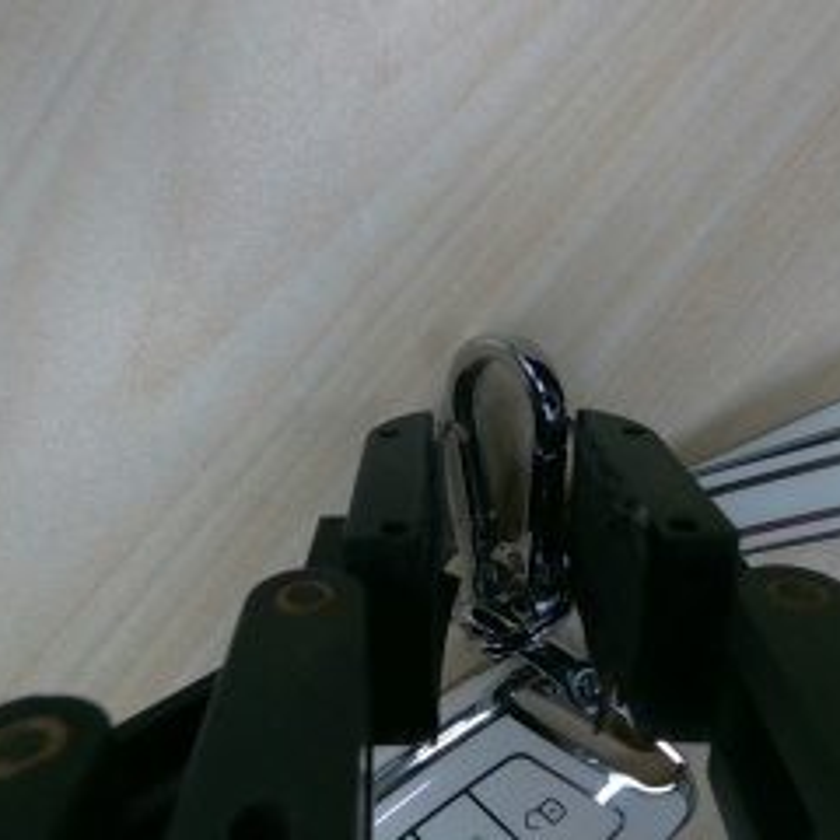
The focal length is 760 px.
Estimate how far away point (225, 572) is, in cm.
11.8
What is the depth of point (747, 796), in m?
0.064
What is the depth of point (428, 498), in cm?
8.1
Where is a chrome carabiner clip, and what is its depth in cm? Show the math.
Pixel: (519, 582)
Endpoints: (501, 338), (531, 641)
Apparent span = √((531 − 501)² + (641 − 338)²) = 304 px
True span ≈ 4.0 cm
Distance = focal length × true span / apparent span = 760 × 4.0 / 304 = 10.0 cm
